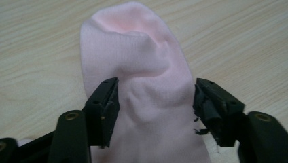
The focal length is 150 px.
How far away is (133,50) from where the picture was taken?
9.8 cm

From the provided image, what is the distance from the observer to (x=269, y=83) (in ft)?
0.410

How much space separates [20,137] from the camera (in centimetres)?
11.0

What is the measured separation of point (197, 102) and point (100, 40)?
7.5cm

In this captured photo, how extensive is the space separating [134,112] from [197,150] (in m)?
0.046

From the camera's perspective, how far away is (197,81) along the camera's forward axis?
0.310ft

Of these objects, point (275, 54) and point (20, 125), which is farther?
point (275, 54)

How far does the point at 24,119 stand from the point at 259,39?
21.5cm

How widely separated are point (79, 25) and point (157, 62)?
0.090 metres

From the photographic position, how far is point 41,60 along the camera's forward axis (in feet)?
0.421

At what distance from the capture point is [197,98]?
0.092m

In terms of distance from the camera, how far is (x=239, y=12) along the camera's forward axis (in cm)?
14.7

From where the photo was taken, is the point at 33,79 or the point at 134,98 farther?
the point at 33,79

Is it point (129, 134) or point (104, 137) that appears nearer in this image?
point (104, 137)

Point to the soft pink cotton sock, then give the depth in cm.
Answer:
(142,68), 10.1 cm

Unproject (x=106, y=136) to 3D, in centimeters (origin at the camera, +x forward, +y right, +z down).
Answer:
(7.1, -1.8, 2.6)

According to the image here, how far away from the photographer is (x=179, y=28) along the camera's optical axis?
0.461ft

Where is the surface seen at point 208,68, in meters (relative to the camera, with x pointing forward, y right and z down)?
(0.128, 0.056, -0.011)
